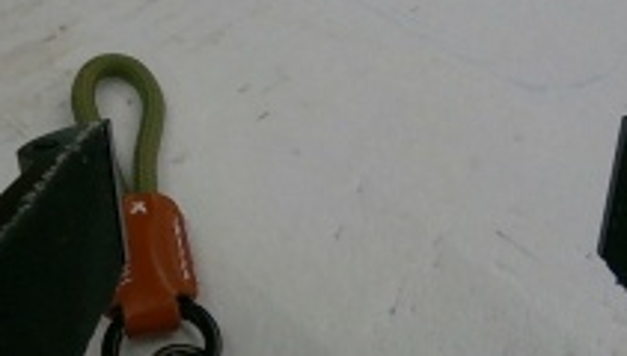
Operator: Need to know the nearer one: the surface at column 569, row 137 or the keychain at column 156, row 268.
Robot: keychain at column 156, row 268
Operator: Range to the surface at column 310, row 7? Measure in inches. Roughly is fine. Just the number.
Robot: 10
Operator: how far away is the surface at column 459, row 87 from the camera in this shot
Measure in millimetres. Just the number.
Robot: 230
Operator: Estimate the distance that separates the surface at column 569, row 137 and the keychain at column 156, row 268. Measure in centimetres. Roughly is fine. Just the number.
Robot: 14
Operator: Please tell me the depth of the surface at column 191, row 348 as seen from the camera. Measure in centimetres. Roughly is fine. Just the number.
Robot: 15
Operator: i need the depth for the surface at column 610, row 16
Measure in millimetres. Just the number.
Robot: 268
